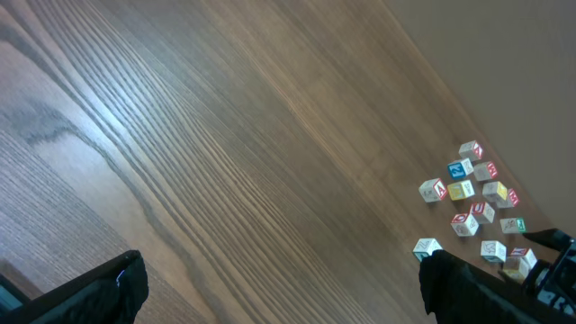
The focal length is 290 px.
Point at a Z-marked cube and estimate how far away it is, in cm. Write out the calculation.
Position in the image: (433, 188)
Edges: (421, 194), (444, 187)
Apparent size = sqrt((444 - 421)^2 + (194 - 187)^2) = 24 px
Physical size ≈ 4.0 cm
Depth = focal length * physical size / apparent size = 290 * 4.0 / 24 = 48.3 cm
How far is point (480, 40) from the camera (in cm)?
55.8
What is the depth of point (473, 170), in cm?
61.0
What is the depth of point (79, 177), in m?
0.295
